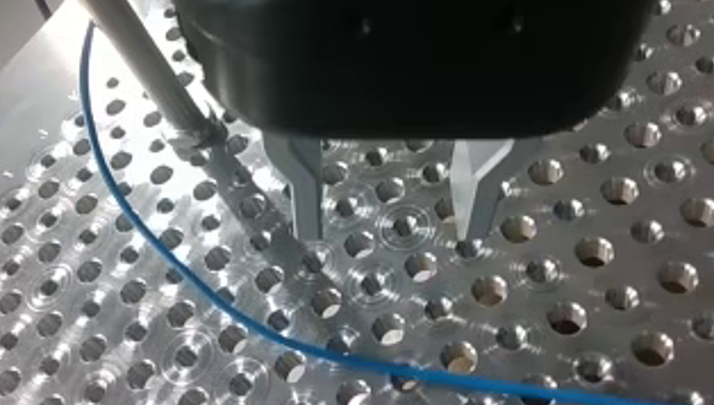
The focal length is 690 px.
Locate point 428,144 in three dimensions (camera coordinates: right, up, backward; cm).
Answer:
(2.2, 1.8, -21.1)

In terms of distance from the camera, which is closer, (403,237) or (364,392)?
(364,392)

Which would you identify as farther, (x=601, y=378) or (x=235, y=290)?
(x=235, y=290)

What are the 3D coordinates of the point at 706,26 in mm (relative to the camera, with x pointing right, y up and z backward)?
(105, 53, -211)

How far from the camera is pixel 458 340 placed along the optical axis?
177mm

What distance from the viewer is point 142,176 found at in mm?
238

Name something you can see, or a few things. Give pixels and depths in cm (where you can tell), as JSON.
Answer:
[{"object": "slim metal post", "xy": [121, 17], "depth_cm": 19.3}, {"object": "thin blue cable", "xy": [417, 374]}]

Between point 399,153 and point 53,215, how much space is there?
12.3 cm

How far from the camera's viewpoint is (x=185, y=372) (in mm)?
192

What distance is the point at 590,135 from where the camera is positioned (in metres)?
0.200

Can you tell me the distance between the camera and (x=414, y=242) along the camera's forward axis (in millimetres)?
195

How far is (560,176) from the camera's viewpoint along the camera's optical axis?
0.643 ft

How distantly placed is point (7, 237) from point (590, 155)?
0.636 feet

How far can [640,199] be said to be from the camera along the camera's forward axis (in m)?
0.185

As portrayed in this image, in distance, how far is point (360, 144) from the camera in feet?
0.718

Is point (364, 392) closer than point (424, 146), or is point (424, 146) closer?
point (364, 392)

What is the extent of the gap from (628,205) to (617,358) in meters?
0.042

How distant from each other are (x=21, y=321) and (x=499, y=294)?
148 millimetres
